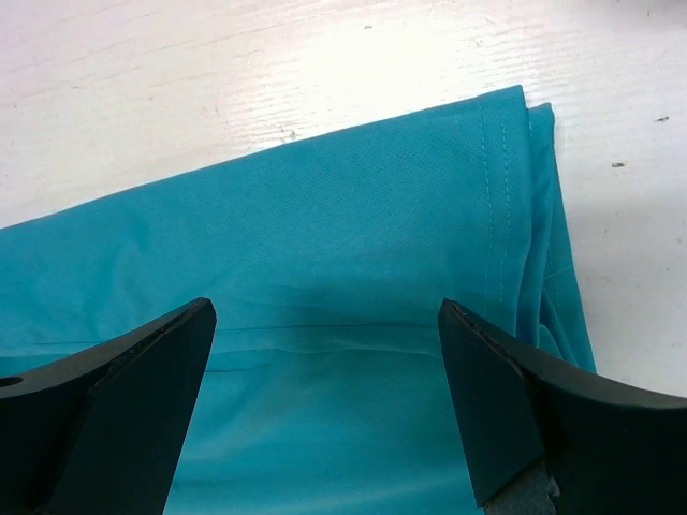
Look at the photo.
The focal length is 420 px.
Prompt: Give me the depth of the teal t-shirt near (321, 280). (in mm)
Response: The camera is 206 mm from the teal t-shirt near (321, 280).

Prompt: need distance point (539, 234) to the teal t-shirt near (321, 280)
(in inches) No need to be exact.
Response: About 4 in apart.

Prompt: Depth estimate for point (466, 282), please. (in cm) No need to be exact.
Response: Around 19 cm.

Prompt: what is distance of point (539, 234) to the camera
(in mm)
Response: Roughly 172 mm.

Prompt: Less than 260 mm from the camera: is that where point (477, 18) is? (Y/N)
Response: Y

